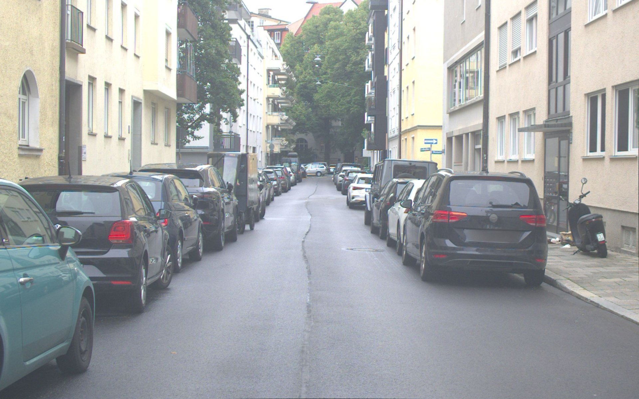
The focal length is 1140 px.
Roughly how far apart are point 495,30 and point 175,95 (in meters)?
12.7

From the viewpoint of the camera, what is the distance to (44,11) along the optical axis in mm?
24129

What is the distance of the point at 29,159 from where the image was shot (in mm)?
22984

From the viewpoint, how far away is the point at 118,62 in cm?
3308

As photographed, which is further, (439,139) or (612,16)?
(439,139)

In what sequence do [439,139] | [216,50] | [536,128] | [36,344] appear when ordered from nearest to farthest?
1. [36,344]
2. [536,128]
3. [216,50]
4. [439,139]

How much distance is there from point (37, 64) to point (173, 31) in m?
17.9

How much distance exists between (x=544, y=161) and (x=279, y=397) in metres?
22.3

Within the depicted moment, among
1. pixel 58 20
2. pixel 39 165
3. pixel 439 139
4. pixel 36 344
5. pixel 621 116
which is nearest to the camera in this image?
pixel 36 344

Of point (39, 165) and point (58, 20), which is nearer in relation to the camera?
point (39, 165)

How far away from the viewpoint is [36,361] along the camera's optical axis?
716cm

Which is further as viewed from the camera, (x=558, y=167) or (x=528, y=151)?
(x=528, y=151)

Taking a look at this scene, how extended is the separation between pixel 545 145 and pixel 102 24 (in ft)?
40.3

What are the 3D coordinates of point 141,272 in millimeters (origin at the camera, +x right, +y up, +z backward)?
(-1809, -783, -11716)

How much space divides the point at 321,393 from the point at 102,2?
81.1ft

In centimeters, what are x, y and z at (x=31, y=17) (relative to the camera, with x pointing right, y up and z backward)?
(-582, 359, -2322)

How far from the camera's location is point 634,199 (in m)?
20.5

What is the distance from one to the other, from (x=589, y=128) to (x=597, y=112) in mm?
533

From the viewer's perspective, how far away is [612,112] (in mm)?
22646

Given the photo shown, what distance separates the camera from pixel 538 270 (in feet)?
52.1

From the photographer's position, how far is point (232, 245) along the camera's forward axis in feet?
71.1

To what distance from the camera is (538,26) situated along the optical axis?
30628 mm

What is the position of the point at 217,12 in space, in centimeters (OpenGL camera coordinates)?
(-462, 839, -5271)
